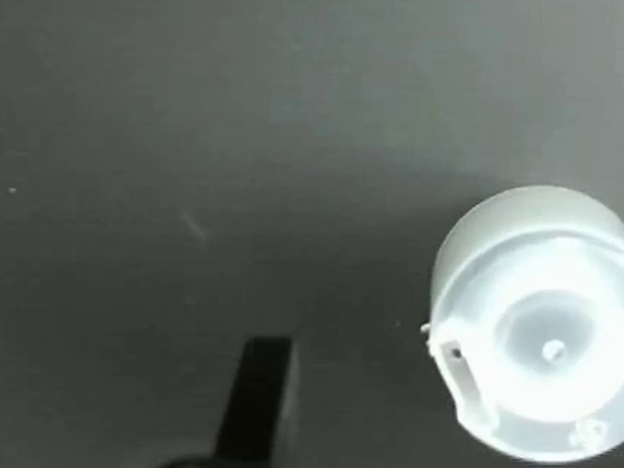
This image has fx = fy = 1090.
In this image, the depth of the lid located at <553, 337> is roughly 25.3 centimetres.
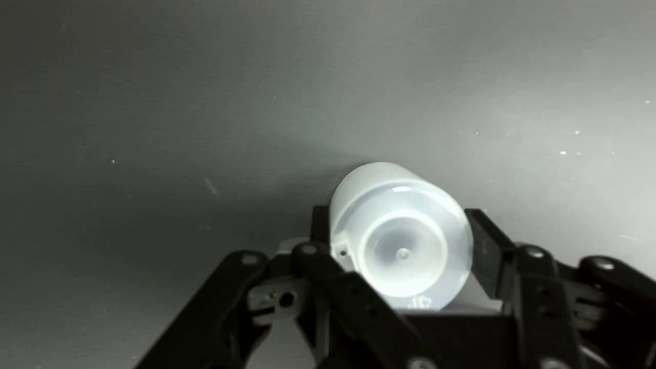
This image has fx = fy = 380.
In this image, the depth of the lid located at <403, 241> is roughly 15.7 centimetres.
